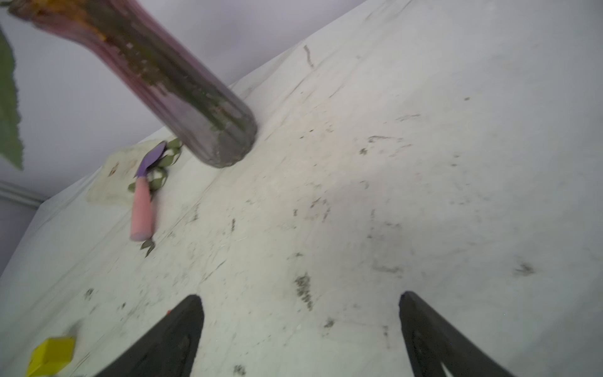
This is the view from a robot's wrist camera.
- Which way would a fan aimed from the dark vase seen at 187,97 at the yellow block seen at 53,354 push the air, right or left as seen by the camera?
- left
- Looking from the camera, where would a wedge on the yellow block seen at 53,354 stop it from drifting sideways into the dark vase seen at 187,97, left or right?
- right
